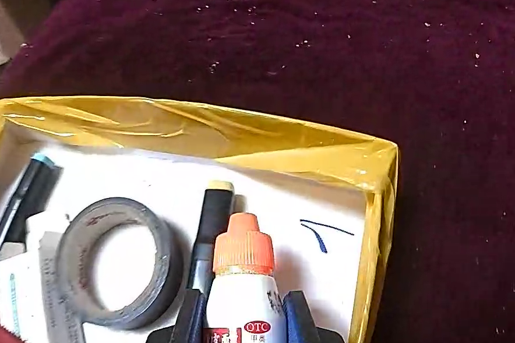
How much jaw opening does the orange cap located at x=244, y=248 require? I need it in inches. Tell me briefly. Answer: Best guess: 0.7 in.
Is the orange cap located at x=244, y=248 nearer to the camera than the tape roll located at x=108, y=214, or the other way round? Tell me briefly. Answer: I'd say the orange cap.
